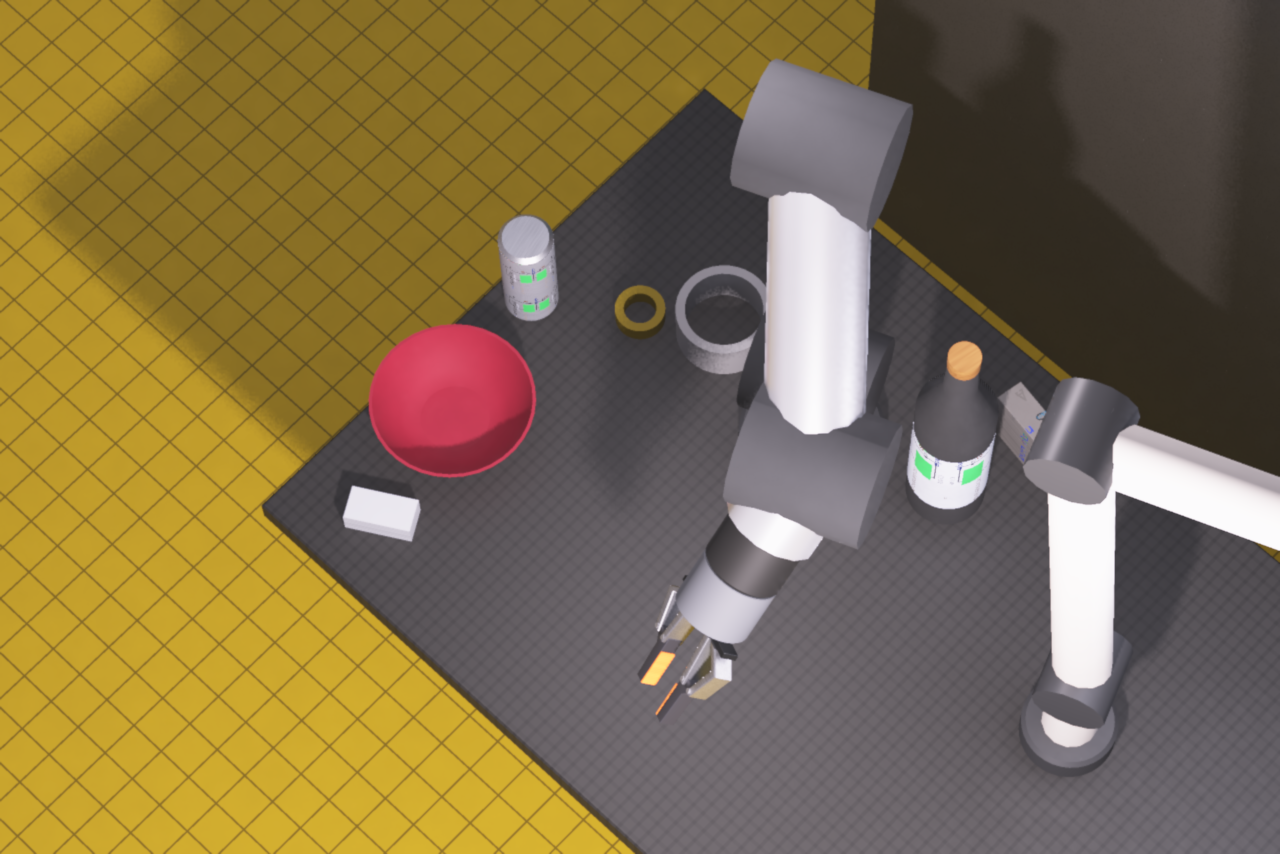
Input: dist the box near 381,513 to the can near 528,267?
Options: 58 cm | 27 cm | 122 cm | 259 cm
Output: 27 cm
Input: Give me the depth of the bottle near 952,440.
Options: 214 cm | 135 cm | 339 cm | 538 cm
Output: 339 cm
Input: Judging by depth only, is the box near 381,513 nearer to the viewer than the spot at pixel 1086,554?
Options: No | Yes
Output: No
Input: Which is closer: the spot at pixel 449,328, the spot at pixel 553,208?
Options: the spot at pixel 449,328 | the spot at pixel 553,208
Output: the spot at pixel 449,328
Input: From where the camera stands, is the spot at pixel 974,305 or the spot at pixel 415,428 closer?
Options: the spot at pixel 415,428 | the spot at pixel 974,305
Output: the spot at pixel 415,428
